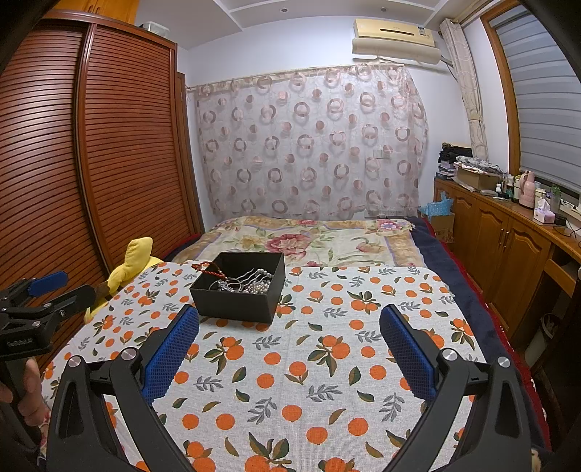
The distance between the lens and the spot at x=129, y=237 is 0.87 meters.
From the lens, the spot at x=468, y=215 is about 1.29 meters away.
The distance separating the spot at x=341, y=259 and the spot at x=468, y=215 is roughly 1.18 meters.
